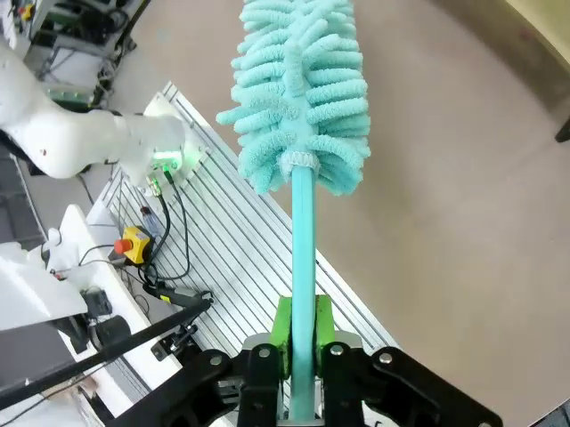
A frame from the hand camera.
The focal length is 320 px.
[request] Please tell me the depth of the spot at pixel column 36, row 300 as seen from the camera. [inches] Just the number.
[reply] 24.7
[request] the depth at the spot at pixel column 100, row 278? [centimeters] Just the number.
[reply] 79.6
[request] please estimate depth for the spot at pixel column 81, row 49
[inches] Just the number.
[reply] 62.4
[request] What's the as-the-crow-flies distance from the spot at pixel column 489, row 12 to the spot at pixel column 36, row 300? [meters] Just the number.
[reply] 1.112
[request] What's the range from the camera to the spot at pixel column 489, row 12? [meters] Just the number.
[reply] 0.339
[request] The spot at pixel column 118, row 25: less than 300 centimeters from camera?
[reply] yes
